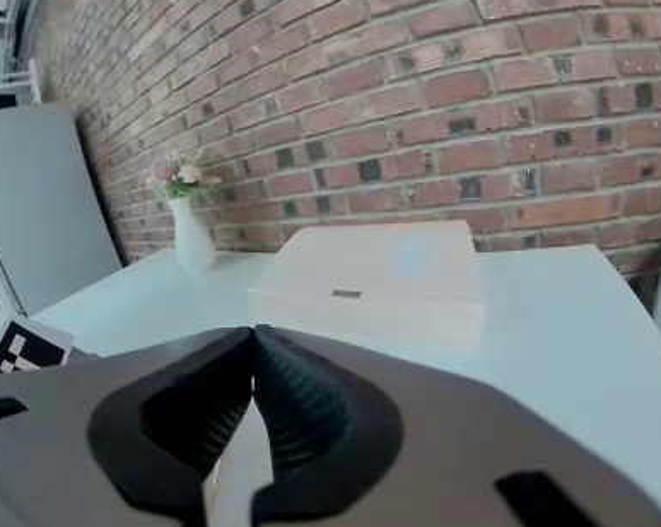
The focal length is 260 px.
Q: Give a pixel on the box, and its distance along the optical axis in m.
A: column 376, row 282, 0.377m
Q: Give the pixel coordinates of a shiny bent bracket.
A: I'd need a view that shows the shiny bent bracket, and this one doesn't.
